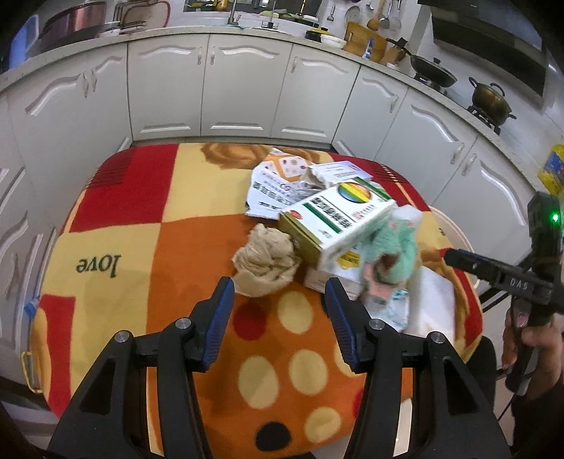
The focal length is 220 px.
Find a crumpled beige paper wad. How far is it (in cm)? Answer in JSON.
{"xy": [264, 265], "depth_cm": 16.1}
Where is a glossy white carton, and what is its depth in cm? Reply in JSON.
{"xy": [335, 219], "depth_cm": 16.5}
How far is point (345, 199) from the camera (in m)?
0.184
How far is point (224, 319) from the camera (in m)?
0.093
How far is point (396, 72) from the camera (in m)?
0.760
